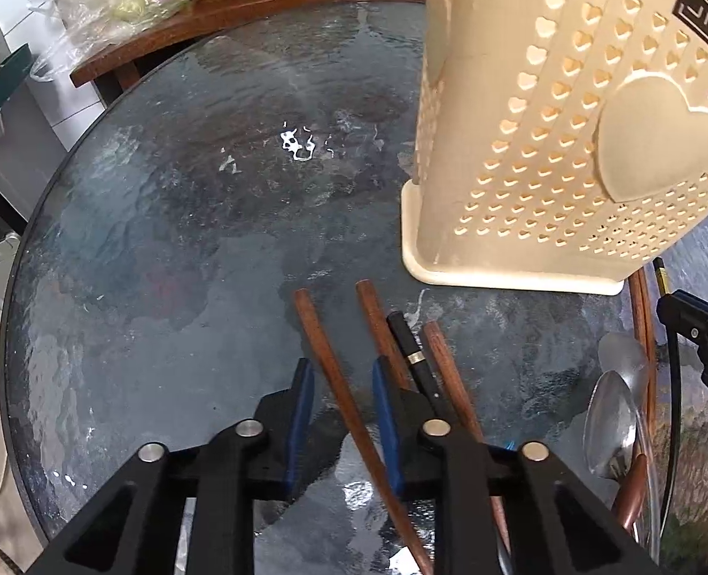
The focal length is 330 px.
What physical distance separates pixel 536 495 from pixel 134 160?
28.6 centimetres

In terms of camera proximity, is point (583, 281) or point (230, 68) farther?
point (230, 68)

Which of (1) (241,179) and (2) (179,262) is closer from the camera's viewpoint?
(2) (179,262)

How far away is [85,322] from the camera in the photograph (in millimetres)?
139

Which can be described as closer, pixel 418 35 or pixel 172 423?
pixel 172 423

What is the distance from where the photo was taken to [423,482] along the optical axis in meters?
0.064

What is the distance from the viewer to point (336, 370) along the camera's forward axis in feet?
0.426

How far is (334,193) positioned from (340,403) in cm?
10.9

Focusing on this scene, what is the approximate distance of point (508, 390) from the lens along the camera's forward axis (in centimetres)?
12.7

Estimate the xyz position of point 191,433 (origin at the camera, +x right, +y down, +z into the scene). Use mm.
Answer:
(-70, 64, 119)

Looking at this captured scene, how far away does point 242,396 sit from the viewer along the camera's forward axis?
0.127 metres

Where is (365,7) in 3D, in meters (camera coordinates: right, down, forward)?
(0.020, -0.395, 0.337)

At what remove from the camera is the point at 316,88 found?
22.4cm

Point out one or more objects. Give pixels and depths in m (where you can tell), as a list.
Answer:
- silver band (416, 360)
- cream perforated utensil holder (585, 136): 0.065 m
- plastic bag (105, 9)

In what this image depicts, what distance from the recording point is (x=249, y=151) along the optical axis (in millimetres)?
190

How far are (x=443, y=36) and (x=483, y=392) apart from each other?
130mm

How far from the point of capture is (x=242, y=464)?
64 millimetres

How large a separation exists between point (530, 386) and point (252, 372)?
0.403ft
